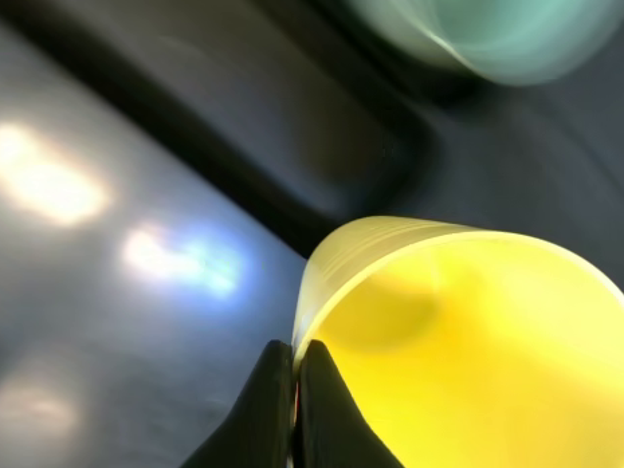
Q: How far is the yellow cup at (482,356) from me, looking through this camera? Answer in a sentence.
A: The distance between the lens and the yellow cup at (482,356) is 153 mm.
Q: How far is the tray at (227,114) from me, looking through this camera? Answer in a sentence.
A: The distance between the lens and the tray at (227,114) is 226 mm.
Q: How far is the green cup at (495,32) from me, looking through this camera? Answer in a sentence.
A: The distance between the lens and the green cup at (495,32) is 246 mm.
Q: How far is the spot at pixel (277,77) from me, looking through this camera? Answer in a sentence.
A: The distance between the lens and the spot at pixel (277,77) is 226 mm.
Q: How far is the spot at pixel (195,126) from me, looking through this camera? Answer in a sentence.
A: The distance between the lens and the spot at pixel (195,126) is 224 mm.
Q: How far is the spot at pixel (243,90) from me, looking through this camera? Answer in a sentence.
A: The distance between the lens and the spot at pixel (243,90) is 224 mm.
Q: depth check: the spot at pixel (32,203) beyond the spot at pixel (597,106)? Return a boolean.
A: False
